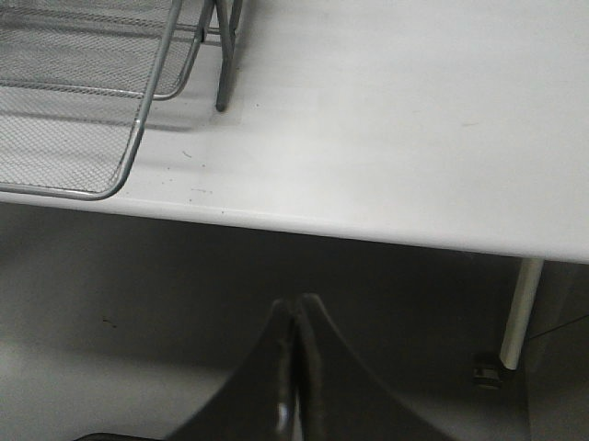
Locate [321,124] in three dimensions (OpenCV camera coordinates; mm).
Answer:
(30, -85, 448)

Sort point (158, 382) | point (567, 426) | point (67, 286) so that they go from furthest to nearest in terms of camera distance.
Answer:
1. point (67, 286)
2. point (158, 382)
3. point (567, 426)

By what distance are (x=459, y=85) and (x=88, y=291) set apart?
1009 mm

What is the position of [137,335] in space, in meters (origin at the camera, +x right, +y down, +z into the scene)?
(-0.368, 0.301, 1.089)

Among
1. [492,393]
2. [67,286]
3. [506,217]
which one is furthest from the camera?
[67,286]

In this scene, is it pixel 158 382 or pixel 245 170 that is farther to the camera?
pixel 158 382

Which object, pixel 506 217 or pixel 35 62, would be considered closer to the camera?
pixel 506 217

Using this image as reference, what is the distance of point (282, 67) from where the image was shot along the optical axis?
1.576 ft

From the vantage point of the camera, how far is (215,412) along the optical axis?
0.07 meters

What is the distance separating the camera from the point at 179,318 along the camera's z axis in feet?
3.61

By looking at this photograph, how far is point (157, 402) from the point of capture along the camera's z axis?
1.02 meters

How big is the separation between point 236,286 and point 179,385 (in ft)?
0.84

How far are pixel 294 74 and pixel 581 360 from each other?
0.67 metres

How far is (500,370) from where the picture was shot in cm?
98.7

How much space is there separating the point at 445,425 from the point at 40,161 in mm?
908

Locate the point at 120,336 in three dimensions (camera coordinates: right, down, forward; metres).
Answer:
(-0.410, 0.304, 1.091)

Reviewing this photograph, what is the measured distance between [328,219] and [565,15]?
371mm

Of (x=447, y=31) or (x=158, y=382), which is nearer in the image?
(x=447, y=31)

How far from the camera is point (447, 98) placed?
1.508 feet

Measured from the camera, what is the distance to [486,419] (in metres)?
0.95

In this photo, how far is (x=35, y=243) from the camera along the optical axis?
1191mm

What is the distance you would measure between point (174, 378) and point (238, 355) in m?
0.15

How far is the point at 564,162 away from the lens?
42.6 cm
